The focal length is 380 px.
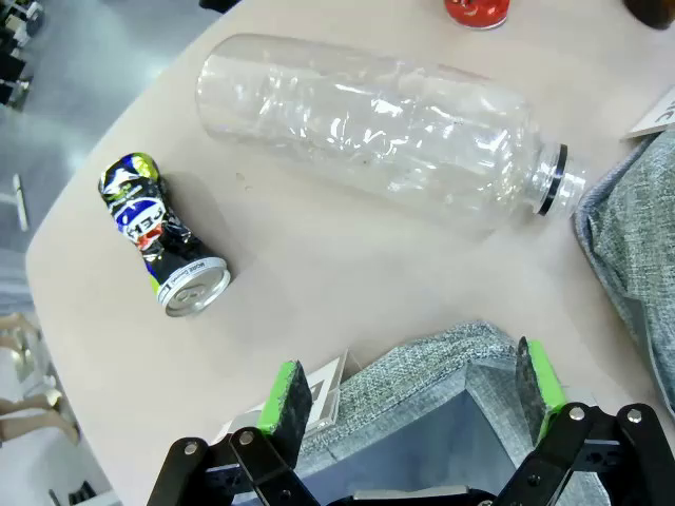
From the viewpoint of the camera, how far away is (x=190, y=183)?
0.30 metres

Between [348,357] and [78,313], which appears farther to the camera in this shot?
[78,313]

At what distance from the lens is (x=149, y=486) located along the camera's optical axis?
29.0 cm

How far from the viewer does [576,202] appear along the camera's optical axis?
21.4 cm

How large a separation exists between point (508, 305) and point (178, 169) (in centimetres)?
27.8

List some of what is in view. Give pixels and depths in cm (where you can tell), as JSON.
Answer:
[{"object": "large clear plastic bottle", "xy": [368, 128]}, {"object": "red can", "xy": [477, 10]}, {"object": "crushed dark can", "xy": [158, 233], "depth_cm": 24.5}]

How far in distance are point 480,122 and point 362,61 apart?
0.229 feet

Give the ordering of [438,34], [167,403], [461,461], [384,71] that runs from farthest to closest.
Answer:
[167,403] > [438,34] > [461,461] > [384,71]

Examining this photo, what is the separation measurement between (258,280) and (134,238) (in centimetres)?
9.9

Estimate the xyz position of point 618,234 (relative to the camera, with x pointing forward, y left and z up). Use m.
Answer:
(0.162, -0.147, 0.013)

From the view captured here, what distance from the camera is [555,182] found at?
0.17m

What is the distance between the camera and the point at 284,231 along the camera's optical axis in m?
0.27

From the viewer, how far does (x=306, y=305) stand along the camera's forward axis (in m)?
0.26

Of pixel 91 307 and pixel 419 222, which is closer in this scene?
pixel 419 222

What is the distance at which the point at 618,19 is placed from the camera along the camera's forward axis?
0.678 ft

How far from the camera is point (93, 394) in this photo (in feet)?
1.04

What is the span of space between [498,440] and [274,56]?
0.880ft

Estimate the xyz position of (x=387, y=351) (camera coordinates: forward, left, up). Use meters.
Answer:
(0.241, -0.032, -0.060)
